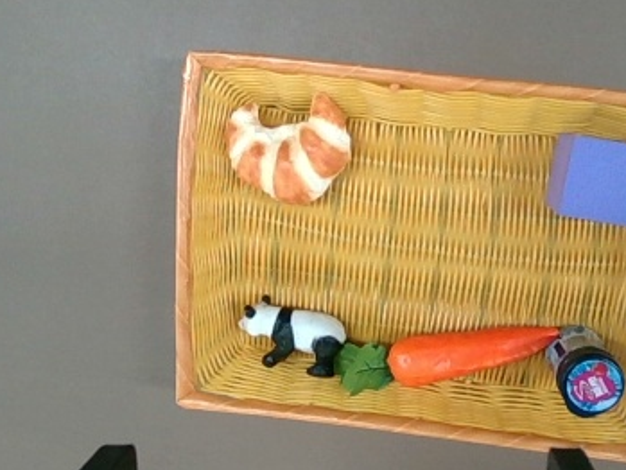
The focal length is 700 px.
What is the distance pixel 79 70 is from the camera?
2.051 feet

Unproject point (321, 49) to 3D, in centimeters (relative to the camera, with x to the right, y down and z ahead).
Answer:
(0.9, -15.7, 58.7)

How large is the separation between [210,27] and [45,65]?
0.151 m

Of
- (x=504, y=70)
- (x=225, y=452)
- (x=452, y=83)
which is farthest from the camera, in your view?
(x=225, y=452)

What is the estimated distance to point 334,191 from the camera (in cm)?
59.5

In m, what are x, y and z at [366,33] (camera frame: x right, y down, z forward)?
(0.046, -0.169, 0.579)

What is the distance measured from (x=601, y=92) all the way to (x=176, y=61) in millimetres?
352

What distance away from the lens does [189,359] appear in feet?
1.900

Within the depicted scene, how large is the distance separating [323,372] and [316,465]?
0.108 m

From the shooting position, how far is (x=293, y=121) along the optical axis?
592 millimetres

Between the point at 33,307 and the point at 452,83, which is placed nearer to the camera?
the point at 452,83

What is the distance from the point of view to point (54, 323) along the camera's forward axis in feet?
2.167

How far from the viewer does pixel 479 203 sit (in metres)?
0.576

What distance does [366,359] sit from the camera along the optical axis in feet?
1.893

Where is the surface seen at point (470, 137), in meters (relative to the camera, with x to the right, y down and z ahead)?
(0.133, -0.082, 0.571)

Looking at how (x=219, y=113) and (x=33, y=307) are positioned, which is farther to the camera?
(x=33, y=307)

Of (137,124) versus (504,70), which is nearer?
(504,70)

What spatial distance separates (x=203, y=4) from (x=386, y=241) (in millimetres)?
254

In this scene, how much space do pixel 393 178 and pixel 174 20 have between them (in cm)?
23.0

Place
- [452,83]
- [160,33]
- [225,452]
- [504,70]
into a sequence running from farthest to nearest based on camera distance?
[225,452]
[160,33]
[504,70]
[452,83]

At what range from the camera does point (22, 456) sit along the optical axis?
2.245ft

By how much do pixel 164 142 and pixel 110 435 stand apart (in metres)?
0.276

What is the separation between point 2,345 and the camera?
67.2 centimetres
